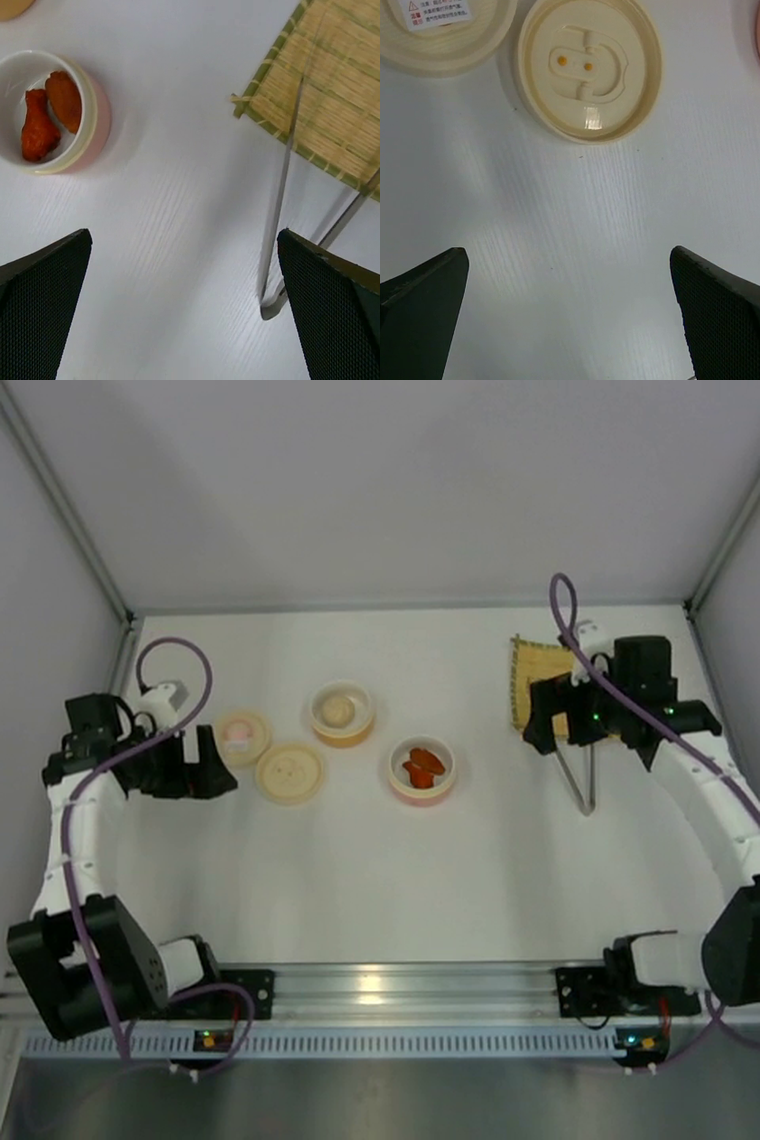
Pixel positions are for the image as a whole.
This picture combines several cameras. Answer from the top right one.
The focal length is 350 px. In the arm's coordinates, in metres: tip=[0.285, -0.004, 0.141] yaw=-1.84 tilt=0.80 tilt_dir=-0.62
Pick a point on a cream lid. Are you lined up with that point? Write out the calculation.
Cream lid: pixel (588, 66)
Going straight down, the gripper lands at: (512, 216)
Offset right in the image ≈ 0.059 m
Offset up in the image ≈ 0.112 m
Image right, in the arm's axes = (cos(yaw), sin(yaw)) = (cos(-1.84), sin(-1.84)) = (-0.266, -0.964)
Image up, in the arm's axes = (-sin(yaw), cos(yaw)) = (0.964, -0.266)
Move = offset right · image right + offset up · image up = 0.059 · (-0.266, -0.964) + 0.112 · (0.964, -0.266) = (0.092, -0.087) m
Goal = tip + move = (0.285, -0.004) + (0.092, -0.087) = (0.377, -0.091) m
Length of the move = √(0.092² + (-0.087)²) = 0.127 m
Lined up (within 0.02 m)? 0.127 ≥ 0.02, so no
